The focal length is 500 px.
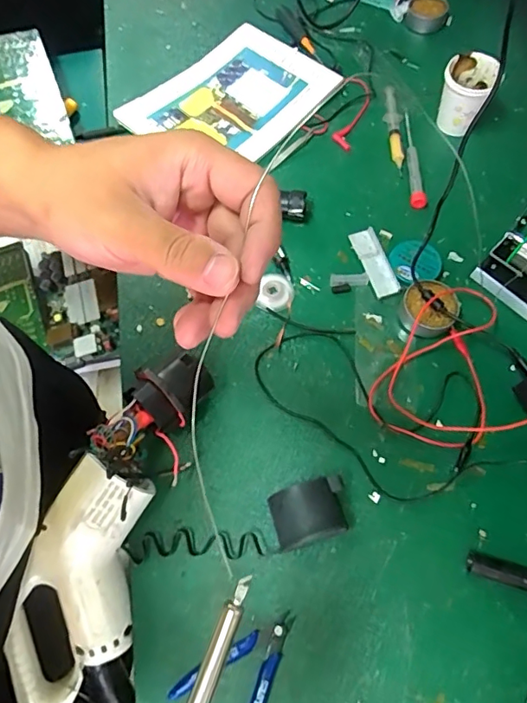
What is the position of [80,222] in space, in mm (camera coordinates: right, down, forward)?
(-80, -57, 216)

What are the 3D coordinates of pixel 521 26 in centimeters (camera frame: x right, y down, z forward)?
(45.2, -57.1, 84.4)

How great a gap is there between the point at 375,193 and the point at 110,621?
593 mm

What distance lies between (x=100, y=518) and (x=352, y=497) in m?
0.25

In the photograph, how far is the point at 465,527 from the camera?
1.745 feet

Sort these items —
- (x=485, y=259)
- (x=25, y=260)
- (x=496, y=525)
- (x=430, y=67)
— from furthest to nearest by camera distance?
(x=25, y=260), (x=430, y=67), (x=485, y=259), (x=496, y=525)

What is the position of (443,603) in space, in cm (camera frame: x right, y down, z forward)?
(17.3, 24.0, 50.8)

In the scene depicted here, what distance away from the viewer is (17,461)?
1.473ft

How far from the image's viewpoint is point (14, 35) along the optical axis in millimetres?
800

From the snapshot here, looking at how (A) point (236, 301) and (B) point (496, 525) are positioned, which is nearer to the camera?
(A) point (236, 301)

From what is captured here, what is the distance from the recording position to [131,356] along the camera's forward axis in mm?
627

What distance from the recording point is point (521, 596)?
1.671 ft

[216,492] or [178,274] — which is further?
[216,492]

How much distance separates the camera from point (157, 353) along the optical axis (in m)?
0.63

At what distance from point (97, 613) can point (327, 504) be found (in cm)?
23.8

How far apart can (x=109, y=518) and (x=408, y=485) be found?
1.000 feet

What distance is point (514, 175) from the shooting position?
699mm

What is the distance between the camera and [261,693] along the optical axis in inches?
19.05

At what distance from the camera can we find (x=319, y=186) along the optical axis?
704 mm

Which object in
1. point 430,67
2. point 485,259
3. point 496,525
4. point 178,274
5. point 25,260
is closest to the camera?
point 178,274

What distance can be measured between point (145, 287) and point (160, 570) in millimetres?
330

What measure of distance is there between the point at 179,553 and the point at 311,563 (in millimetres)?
134

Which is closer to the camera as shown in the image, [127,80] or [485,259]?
[485,259]
